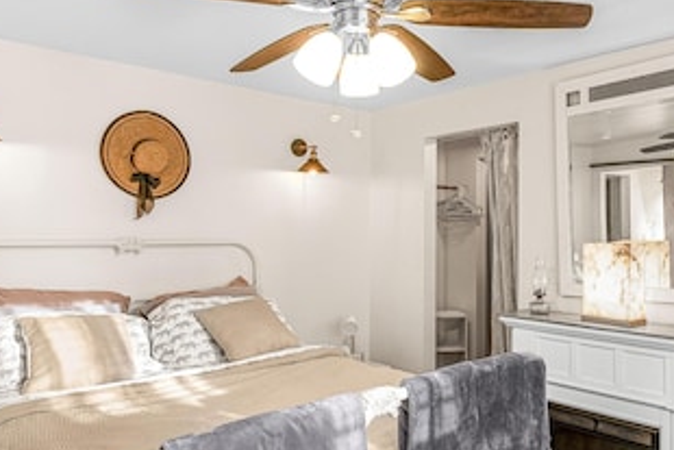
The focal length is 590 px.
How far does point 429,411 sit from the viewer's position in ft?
5.25

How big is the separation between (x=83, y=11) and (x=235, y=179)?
1.42m

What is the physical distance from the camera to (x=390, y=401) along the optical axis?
1.55m

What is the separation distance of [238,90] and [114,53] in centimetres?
82

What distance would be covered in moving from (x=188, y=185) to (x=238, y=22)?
1277mm

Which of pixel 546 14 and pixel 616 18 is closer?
pixel 546 14

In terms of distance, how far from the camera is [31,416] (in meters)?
2.27

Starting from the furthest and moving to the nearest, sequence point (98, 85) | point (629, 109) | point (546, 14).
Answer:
point (98, 85) → point (629, 109) → point (546, 14)

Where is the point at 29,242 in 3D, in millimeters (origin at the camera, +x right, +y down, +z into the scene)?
(-1535, 96, 3268)

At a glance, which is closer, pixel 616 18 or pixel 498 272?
pixel 616 18

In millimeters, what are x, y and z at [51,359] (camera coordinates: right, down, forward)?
(-1172, 573, 2662)

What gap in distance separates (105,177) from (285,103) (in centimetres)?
128

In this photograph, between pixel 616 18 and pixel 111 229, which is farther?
pixel 111 229

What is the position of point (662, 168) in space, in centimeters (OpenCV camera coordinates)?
(161, -28, 271)

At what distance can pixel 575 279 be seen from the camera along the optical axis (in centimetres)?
308

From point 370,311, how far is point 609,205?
2106 millimetres

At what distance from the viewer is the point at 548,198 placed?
3242 mm

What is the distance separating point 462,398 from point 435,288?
2.45m

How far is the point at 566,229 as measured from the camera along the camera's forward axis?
3115 mm

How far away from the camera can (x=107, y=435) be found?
2.05 m

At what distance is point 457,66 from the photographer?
3.28 metres

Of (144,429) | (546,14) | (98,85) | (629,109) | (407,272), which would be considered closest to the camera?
(546,14)

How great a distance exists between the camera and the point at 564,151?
10.3 feet
